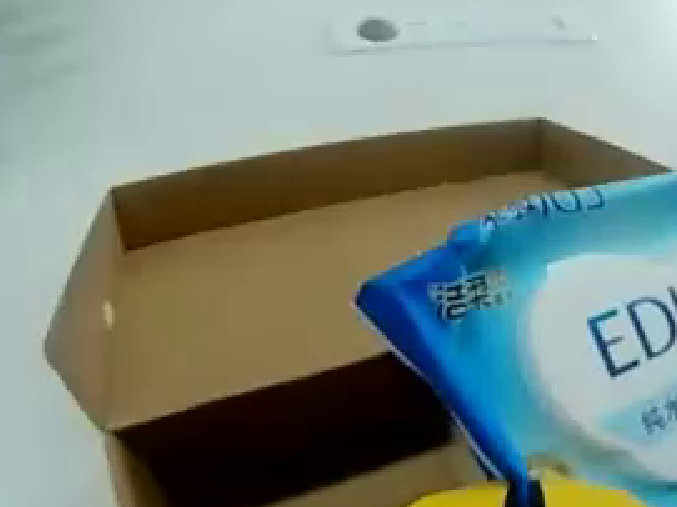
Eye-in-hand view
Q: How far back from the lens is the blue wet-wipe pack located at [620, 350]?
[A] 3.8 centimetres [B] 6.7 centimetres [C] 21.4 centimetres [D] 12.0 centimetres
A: [D] 12.0 centimetres
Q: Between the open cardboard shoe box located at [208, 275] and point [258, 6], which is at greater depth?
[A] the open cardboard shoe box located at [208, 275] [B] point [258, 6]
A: [B] point [258, 6]
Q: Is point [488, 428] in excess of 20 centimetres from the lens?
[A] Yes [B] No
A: [B] No
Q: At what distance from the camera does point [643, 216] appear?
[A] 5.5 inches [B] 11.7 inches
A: [A] 5.5 inches
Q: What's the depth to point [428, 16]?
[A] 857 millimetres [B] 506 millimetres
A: [B] 506 millimetres
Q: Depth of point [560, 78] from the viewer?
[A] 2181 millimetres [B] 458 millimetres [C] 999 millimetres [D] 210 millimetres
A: [B] 458 millimetres
